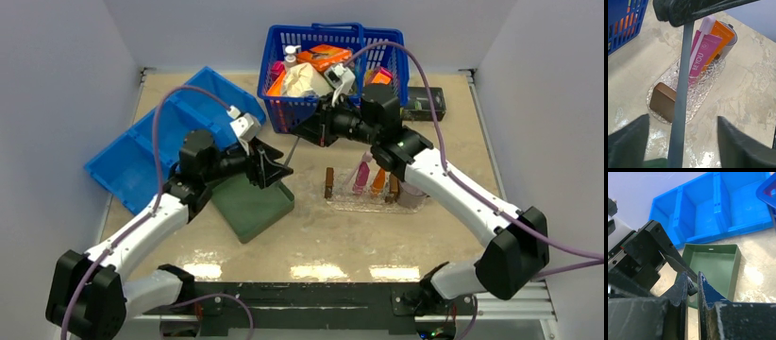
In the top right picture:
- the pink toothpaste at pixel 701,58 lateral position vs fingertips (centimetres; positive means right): 2.6
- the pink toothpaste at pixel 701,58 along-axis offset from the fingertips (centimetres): 18.9
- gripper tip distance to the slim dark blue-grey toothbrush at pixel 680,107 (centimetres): 3.0
